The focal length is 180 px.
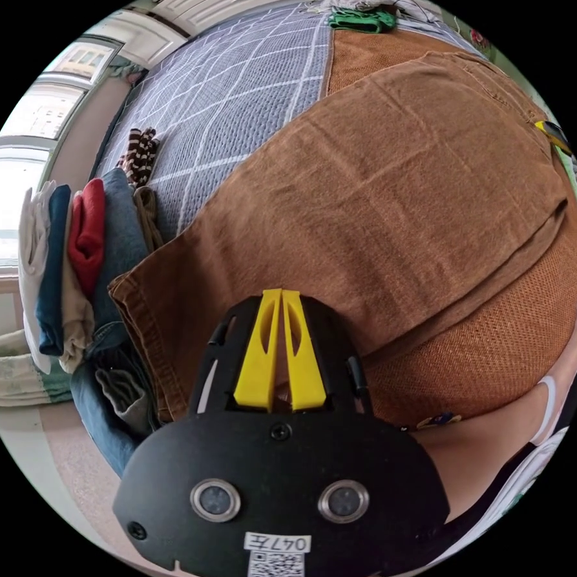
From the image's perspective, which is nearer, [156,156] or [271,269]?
[271,269]

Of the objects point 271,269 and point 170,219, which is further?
point 170,219

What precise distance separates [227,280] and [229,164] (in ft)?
0.783

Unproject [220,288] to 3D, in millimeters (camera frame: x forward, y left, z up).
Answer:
(288, 112, 0)

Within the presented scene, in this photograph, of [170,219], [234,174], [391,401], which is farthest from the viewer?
[170,219]

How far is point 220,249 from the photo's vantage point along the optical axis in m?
0.289

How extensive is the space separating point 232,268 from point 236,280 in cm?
2.1

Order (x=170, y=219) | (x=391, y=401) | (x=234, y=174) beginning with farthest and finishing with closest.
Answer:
(x=170, y=219) → (x=234, y=174) → (x=391, y=401)

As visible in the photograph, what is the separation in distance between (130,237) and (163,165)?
12.80 inches

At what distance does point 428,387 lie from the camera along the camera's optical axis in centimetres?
18.8

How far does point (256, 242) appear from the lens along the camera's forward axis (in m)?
0.260

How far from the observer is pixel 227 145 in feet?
1.033

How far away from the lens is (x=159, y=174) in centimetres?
40.4

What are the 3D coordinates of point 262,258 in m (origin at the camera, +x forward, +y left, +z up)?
(0.256, 0.038, 0.044)

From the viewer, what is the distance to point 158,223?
396 millimetres

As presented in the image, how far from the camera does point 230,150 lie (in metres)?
0.311

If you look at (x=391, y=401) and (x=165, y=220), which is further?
(x=165, y=220)

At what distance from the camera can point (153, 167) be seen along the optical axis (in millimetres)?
422

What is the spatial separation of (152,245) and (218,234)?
0.209m

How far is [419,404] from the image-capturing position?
0.621 ft

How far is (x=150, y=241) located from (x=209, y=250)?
0.200m

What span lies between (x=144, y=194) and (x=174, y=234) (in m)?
0.219

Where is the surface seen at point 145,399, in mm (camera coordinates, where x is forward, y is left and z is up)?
(230, 261, -203)
